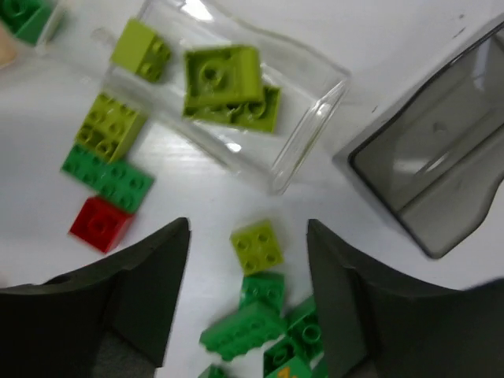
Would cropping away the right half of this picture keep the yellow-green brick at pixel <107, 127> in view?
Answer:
yes
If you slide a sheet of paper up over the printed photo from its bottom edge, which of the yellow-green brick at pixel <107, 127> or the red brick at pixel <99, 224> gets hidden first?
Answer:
the red brick
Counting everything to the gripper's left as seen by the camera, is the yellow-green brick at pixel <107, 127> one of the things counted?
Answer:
yes
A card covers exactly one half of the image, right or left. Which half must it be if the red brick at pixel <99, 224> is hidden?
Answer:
left
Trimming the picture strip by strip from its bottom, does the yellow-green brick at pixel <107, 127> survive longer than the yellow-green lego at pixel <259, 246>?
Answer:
yes
